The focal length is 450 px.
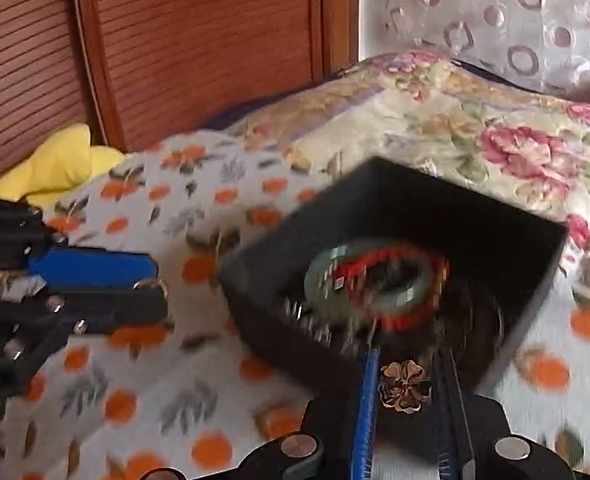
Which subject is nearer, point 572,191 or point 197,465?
point 197,465

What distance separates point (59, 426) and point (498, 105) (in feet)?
4.042

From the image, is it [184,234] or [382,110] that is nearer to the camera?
[184,234]

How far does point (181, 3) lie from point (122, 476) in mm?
976

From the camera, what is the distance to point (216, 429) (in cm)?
20.4

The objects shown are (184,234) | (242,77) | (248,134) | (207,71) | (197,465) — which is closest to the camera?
(197,465)

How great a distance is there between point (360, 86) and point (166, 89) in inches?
20.46

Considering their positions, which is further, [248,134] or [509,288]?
[248,134]

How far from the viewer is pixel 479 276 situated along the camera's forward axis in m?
0.240

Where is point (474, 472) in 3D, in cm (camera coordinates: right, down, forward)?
(2.9, 4.0, 6.5)

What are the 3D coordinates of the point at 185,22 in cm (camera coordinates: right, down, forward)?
(-27.7, -49.1, 93.5)

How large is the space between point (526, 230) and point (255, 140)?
764mm

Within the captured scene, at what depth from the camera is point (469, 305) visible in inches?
8.79

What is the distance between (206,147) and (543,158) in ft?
2.579

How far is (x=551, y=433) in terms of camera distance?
6.66 inches

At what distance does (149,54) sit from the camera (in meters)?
0.902

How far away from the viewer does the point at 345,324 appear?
0.221 m

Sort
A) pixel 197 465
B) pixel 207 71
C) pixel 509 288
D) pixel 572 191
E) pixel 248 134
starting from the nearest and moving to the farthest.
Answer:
pixel 197 465
pixel 509 288
pixel 572 191
pixel 248 134
pixel 207 71

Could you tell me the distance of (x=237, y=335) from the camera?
248 mm

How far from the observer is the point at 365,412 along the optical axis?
84 mm

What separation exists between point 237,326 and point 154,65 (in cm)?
87.1

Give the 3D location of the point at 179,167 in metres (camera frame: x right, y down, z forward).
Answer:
(-0.111, -0.067, 0.411)

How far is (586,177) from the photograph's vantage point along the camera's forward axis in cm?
80.4
